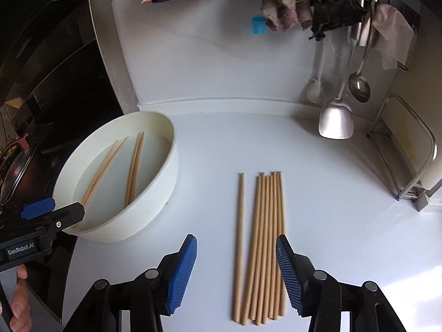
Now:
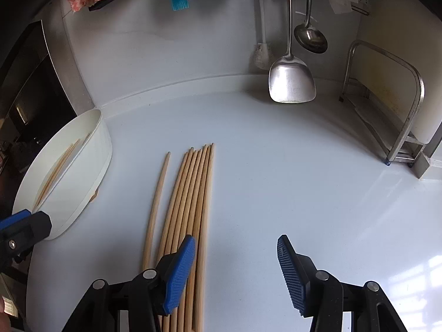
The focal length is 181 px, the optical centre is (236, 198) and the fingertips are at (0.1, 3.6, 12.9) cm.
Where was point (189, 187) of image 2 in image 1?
[269, 207]
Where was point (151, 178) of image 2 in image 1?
[228, 195]
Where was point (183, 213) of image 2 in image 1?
[268, 230]
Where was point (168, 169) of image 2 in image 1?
[245, 189]
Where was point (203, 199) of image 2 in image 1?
[281, 219]
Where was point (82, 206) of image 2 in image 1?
[156, 210]
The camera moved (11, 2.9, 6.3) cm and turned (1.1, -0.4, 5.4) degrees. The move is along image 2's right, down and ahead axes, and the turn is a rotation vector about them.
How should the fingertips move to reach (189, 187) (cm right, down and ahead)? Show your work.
In image 1: (269, 207)
Lens distortion: small
With the camera's turn undone = (269, 207) rotated by (-1.1, 0.4, -5.4) degrees = (271, 207)
Disparity in x = 271 - 189 = 82 px
Pixels from centre = 271 - 236 = 35 px
Depth = (focal length · move right - pixels from centre · move ahead) / disparity = (181 · 11 - 35 · 6.3) / 82 = (1991 - 220.5) / 82 = 1770.5 / 82 = 21.6 cm
Right of the camera = (x - centre x) · depth / focal length = (189 - 236) · 21.6 / 181 = -5.6 cm
Down from the camera = (y - centre y) · depth / focal length = (187 - 198) · 21.6 / 181 = -1.3 cm
From the fingertips = (right, down, depth) - fingertips = (-5.6, -1.3, 21.6) - (0.1, 3.6, 12.9) = (-5.7, -4.9, 8.7) cm
Between the fingers? no
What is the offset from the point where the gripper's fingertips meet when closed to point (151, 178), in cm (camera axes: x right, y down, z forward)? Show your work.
In image 1: (228, 195)
Lens distortion: too large to triangulate
Estimated depth ≈ 23.1 cm
Right of the camera ≈ -11.8 cm
Down from the camera ≈ -2.7 cm
From the fingertips = (right, down, depth) - fingertips = (-11.8, -2.7, 23.1) - (0.1, 3.6, 12.9) = (-11.9, -6.3, 10.2) cm
Between the fingers? no
